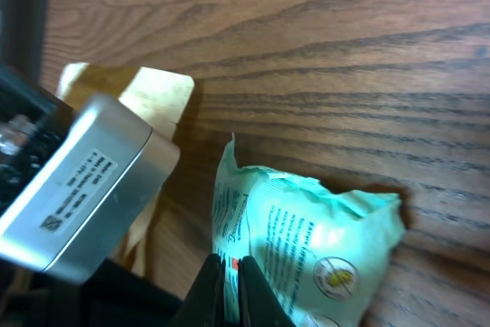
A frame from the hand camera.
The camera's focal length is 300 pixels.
Cutting the print down the middle and keeping only the right piece, would you still have most of the green packet at (319, 236)?
Yes.
If you widened the canvas to add room next to the barcode on the side away from the green packet at (319, 236), which edge would you extend, right or left?
Left.
